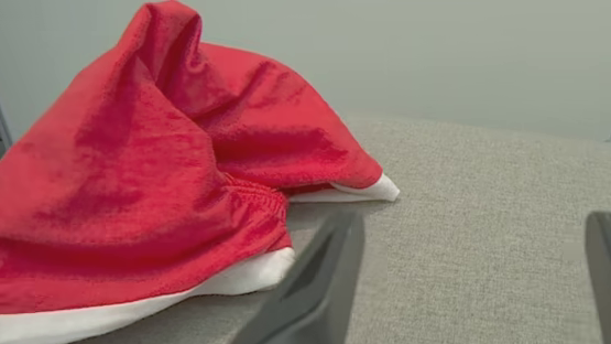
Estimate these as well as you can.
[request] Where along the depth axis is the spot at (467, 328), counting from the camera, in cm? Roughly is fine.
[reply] 24 centimetres.
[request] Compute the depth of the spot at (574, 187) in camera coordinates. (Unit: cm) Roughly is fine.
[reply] 34 centimetres.
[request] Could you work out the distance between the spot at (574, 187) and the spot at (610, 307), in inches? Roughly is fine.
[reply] 12 inches.
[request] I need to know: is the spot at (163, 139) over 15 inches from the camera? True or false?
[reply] False.
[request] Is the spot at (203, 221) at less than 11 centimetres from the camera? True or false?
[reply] False.
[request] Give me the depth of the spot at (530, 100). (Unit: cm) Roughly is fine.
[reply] 72 centimetres.
